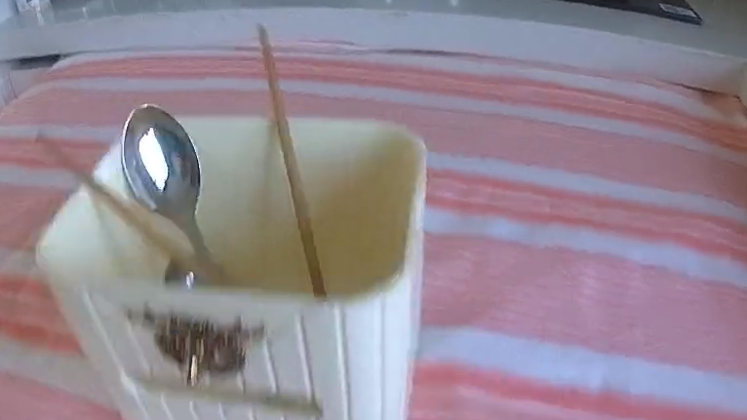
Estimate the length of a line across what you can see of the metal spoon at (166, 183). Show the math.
Physical size ~ 3.8 cm
Edges: (130, 189), (200, 179)
Size in pixels = sqrt((200 - 130)**2 + (189 - 179)**2) = 71 px
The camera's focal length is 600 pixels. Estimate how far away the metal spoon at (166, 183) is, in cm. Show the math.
Distance from the camera = focal length * physical size / size in pixels = 600 * 3.8 / 71 = 32.1 cm
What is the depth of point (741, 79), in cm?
52.9
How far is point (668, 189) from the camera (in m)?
0.432
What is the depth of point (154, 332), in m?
0.237
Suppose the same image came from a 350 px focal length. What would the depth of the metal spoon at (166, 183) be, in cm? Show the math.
Distance from the camera = focal length * physical size / size in pixels = 350 * 3.8 / 71 = 18.7 cm
